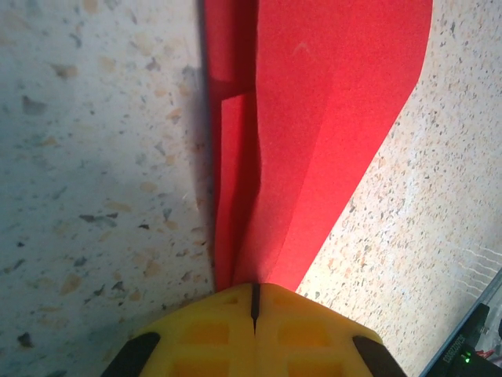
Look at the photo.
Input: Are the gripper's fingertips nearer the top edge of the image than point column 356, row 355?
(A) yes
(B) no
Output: (A)
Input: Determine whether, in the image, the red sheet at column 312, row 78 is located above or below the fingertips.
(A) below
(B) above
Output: (B)
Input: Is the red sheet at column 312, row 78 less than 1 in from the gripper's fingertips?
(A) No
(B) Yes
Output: (A)
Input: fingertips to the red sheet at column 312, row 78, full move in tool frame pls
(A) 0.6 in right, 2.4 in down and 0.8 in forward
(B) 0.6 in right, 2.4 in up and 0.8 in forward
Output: (B)
